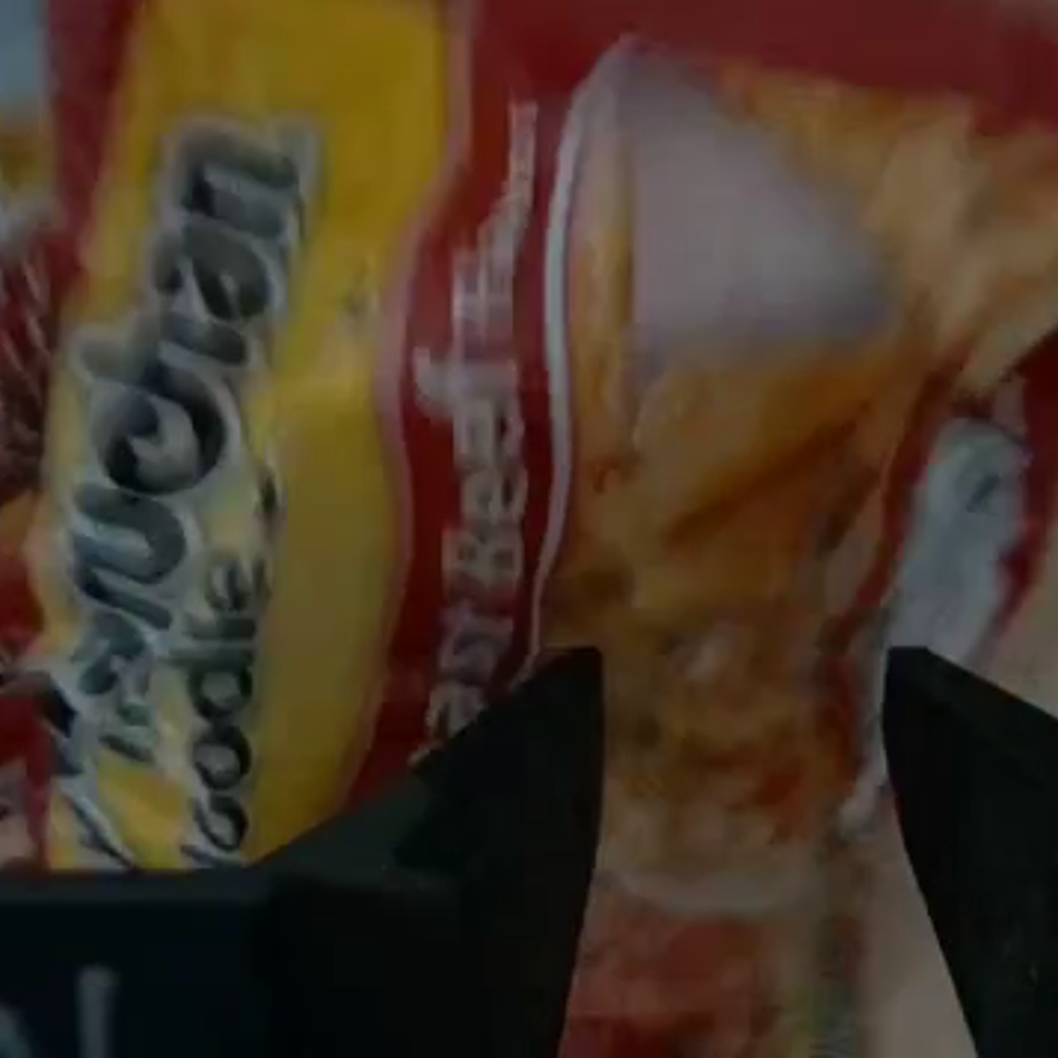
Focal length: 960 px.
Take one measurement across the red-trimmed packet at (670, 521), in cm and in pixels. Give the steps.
True span ≈ 13.8 cm
Edges: (40, 508), (1045, 529)
Apparent span = √((1045 - 40)² + (529 - 508)²) = 1005 px
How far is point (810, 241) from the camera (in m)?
0.091
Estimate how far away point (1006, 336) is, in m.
0.098
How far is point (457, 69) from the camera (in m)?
0.090
